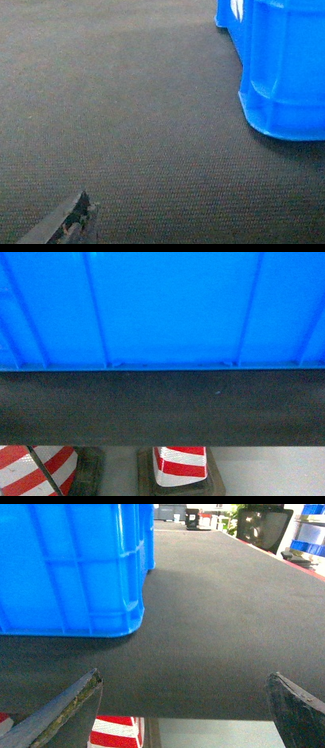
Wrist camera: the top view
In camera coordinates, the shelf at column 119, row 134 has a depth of 25 centimetres.
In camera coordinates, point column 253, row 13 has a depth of 18 centimetres.
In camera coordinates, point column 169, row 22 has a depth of 52 centimetres.
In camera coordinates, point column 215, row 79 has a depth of 31 centimetres.
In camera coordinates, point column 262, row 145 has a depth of 22 centimetres.
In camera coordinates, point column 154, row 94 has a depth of 30 centimetres.
